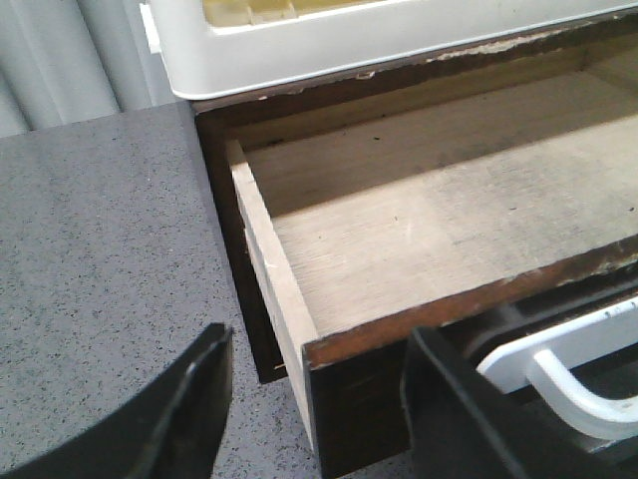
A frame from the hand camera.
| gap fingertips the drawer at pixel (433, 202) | 20.2 centimetres |
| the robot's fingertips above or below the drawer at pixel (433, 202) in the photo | below |
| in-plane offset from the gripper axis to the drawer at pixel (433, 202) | 7.2 centimetres right, then 2.3 centimetres down |
